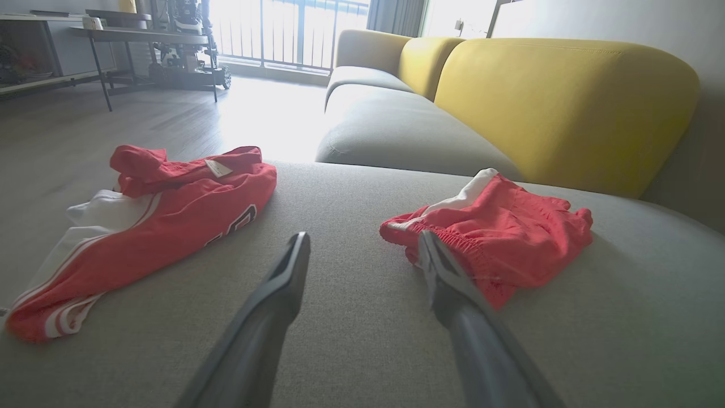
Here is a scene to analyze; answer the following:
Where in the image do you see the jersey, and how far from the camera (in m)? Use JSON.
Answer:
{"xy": [153, 226], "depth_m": 0.256}

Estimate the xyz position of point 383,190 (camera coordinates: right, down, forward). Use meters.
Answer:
(0.036, -0.006, 0.416)

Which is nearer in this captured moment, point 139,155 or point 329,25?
point 139,155

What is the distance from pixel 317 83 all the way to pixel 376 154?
274.2 cm

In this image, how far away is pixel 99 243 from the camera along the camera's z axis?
232 millimetres

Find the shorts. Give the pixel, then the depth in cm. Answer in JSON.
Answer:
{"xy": [498, 232], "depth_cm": 26.4}

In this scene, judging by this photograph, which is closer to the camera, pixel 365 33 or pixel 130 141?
pixel 130 141

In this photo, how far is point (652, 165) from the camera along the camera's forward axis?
654mm

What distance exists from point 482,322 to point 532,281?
0.734 ft

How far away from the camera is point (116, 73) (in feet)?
6.783

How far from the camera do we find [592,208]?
468mm

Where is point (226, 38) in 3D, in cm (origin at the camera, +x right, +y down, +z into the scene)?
(-147.1, -172.6, 301.6)

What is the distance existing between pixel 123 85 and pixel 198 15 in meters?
0.790

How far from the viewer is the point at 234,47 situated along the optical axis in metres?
3.064

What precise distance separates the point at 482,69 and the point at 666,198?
705 millimetres

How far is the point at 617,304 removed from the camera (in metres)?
0.272

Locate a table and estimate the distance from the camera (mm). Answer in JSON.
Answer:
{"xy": [141, 37], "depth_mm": 1623}

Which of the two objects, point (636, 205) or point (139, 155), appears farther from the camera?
point (636, 205)

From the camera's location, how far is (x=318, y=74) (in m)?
3.125

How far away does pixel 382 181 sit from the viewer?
1.451 ft
